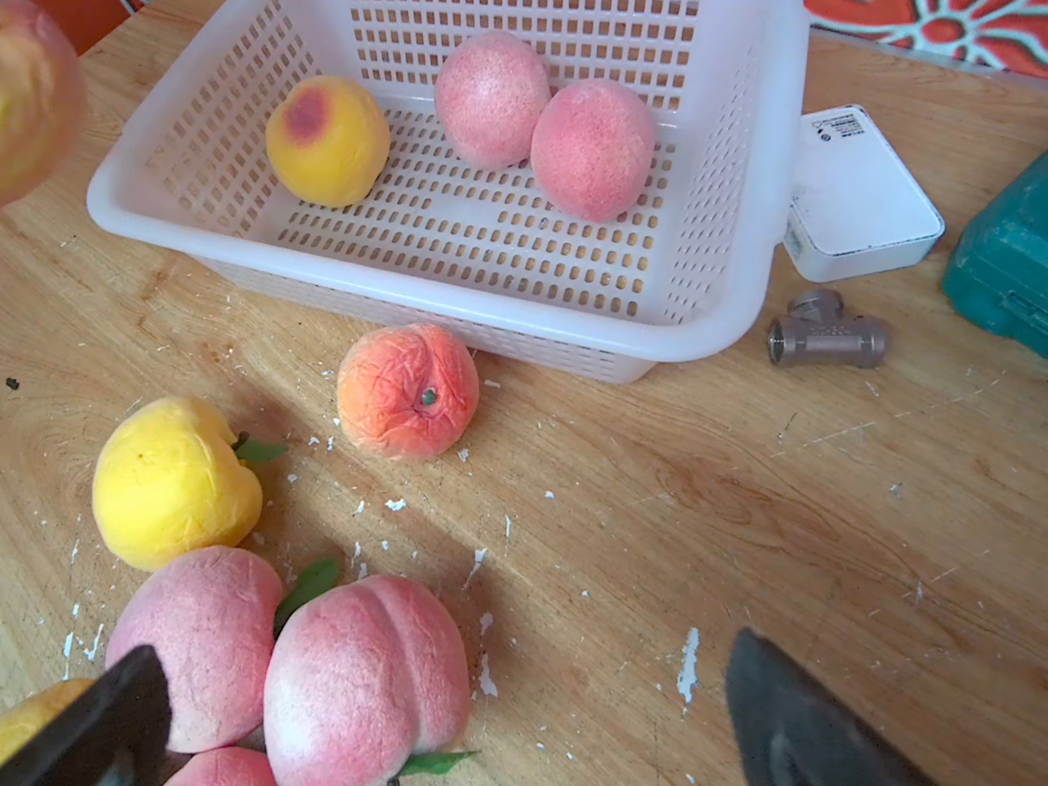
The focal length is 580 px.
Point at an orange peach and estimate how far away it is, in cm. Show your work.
Position in the image: (407, 385)
Edge pixels: (337, 391), (478, 391)
Span in pixels = 478 − 337 = 141 px
Real span ≈ 7.0 cm
Distance from the camera = focal length × real span / span in pixels = 580 × 7.0 / 141 = 28.8 cm
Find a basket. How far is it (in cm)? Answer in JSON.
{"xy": [670, 15], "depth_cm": 36.1}
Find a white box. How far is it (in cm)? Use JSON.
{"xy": [866, 223], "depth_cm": 32.2}
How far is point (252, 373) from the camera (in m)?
0.37
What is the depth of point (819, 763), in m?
0.07
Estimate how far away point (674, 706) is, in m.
0.25
